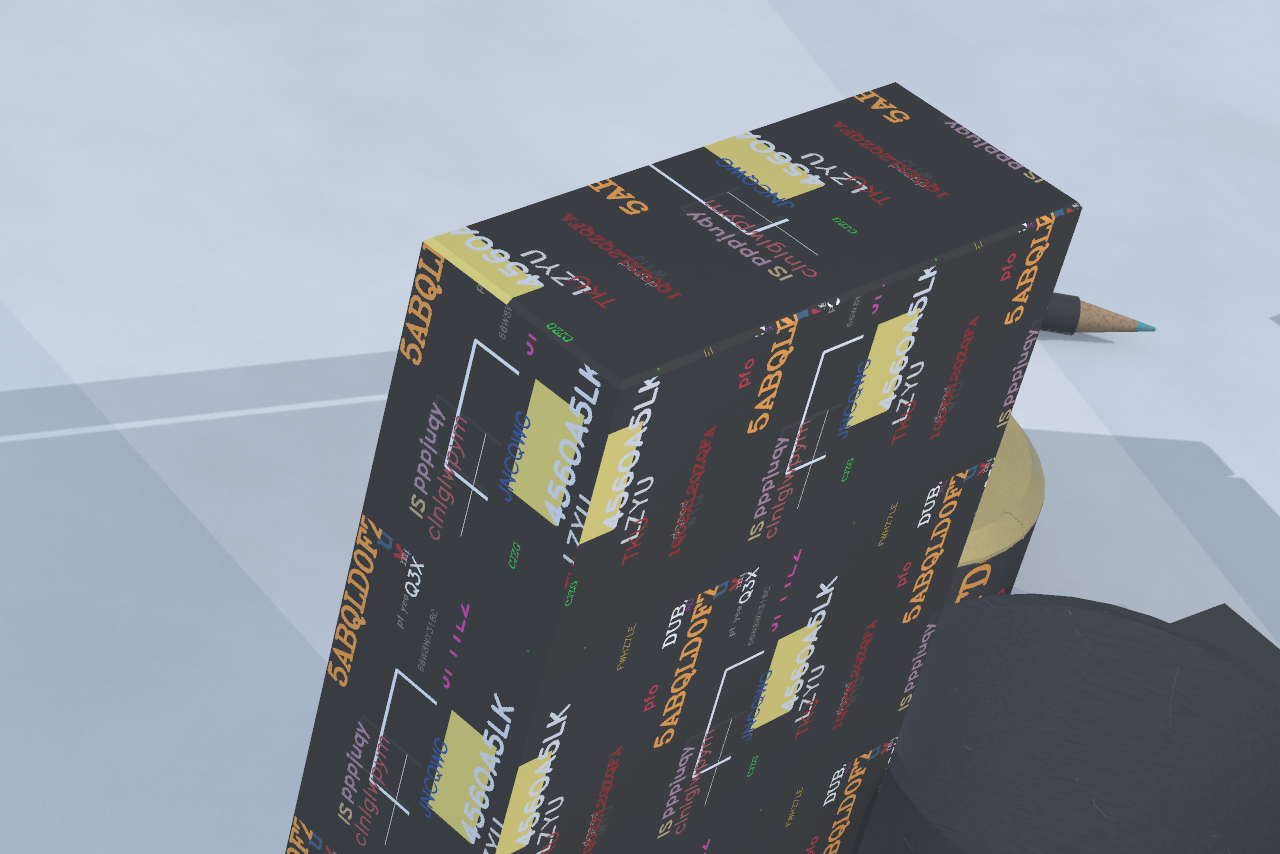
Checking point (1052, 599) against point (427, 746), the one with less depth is point (427, 746).
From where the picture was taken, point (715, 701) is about 19 inches away.
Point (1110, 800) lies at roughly 24 inches from the camera.
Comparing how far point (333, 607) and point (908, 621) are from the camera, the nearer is point (908, 621).
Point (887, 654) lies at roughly 21 inches from the camera.
